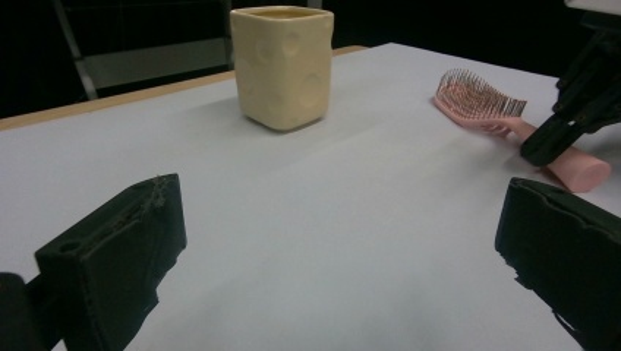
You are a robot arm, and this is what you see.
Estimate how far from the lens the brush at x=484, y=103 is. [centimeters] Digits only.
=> 37
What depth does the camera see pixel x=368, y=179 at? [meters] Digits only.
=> 0.27
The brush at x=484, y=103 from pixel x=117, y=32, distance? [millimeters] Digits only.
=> 1655
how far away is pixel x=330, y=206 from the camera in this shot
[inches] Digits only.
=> 9
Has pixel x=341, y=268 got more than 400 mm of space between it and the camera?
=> no
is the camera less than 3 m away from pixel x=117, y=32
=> yes
